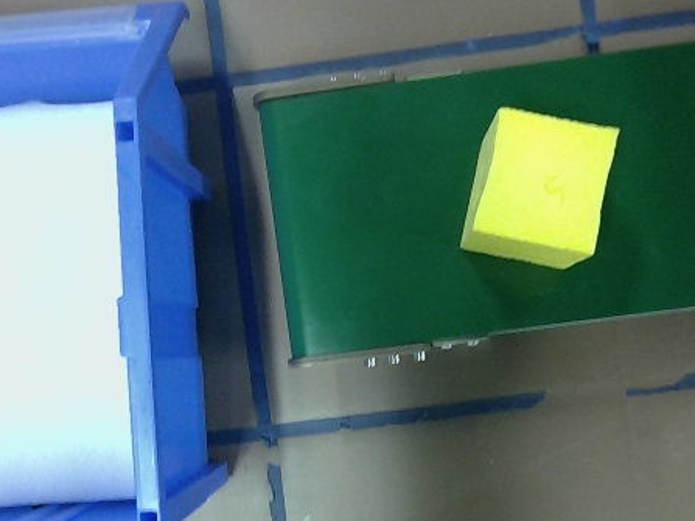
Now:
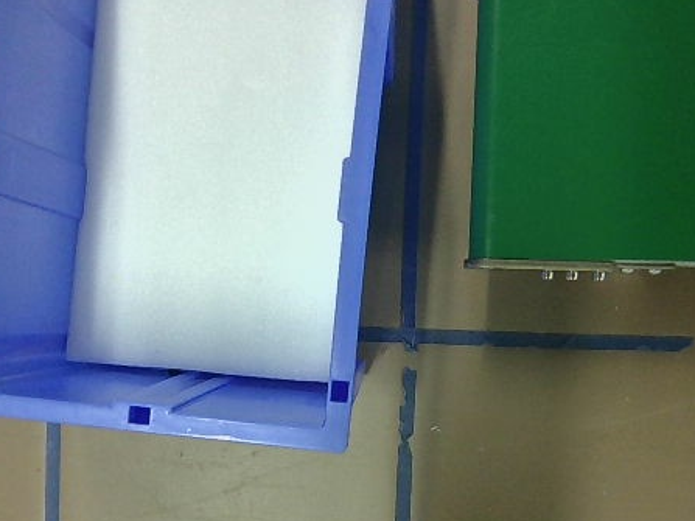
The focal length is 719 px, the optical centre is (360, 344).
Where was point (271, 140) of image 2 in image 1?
[94, 269]
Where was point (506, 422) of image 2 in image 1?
[375, 502]
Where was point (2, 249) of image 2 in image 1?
out of view
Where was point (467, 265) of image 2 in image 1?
[290, 365]
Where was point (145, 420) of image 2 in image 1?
out of view
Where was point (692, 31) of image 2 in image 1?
[464, 112]
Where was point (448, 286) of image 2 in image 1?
[297, 378]
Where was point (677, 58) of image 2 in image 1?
[453, 139]
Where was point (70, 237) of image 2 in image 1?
out of view
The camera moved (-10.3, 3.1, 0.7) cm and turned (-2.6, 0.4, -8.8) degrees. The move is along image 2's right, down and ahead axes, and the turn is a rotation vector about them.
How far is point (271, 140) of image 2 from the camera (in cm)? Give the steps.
In image 1: (94, 269)
Lens distortion: small
Without the rotation = (94, 269) rotated by (2.6, -0.4, 8.8) degrees = (104, 195)
Shift in x = 104 - 271 = -167 px
Pixels from centre = 104 - 360 = -256 px
Depth = (focal length * move right - pixels from centre * move ahead) / shift = (719 * (-10.3) - (-256) * 0.7) / (-167) = (-7405.7 - (-179.2)) / (-167) = -7226.5 / (-167) = 43.3 cm
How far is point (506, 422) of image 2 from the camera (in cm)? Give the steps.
In image 1: (375, 502)
Lens distortion: small
Without the rotation = (375, 502) rotated by (2.6, -0.4, 8.8) degrees = (348, 468)
Shift in x = 348 - 506 = -158 px
Pixels from centre = 348 - 360 = -12 px
Depth = (focal length * move right - pixels from centre * move ahead) / shift = (719 * (-10.3) - (-12) * 0.7) / (-158) = (-7405.7 - (-8.4)) / (-158) = -7397.3 / (-158) = 46.8 cm
